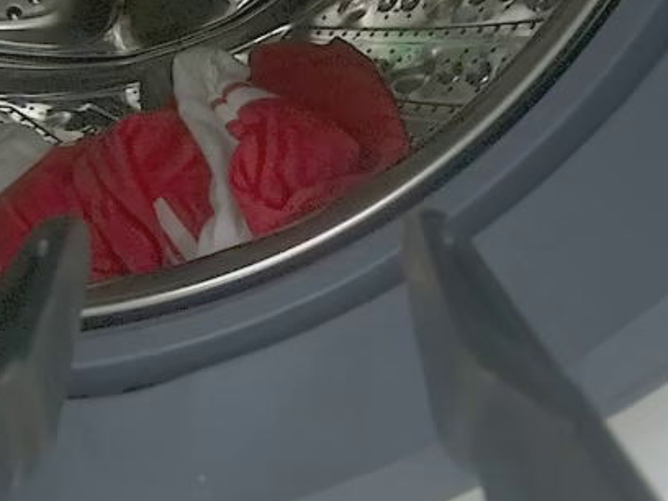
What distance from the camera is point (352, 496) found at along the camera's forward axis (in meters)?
0.207

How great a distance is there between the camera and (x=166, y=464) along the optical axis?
8.43 inches

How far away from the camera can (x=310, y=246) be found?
0.882ft

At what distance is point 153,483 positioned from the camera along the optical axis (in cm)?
21.0

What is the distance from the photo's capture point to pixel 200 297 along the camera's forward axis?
265 millimetres

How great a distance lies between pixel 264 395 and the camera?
228 millimetres

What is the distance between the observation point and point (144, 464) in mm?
214

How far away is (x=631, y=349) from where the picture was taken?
7.54 inches
